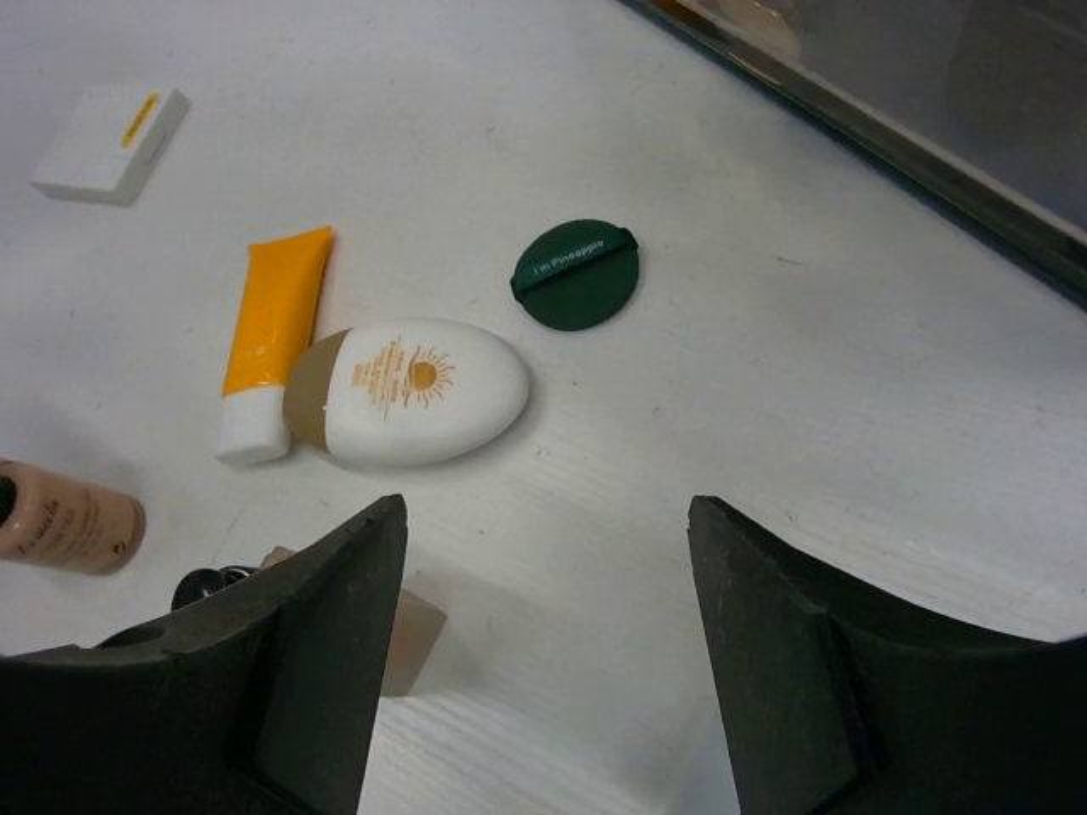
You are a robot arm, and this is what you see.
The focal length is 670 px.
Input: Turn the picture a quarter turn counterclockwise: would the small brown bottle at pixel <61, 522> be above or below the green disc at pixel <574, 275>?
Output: Below.
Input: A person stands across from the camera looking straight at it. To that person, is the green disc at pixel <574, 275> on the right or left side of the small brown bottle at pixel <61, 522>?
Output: Left.
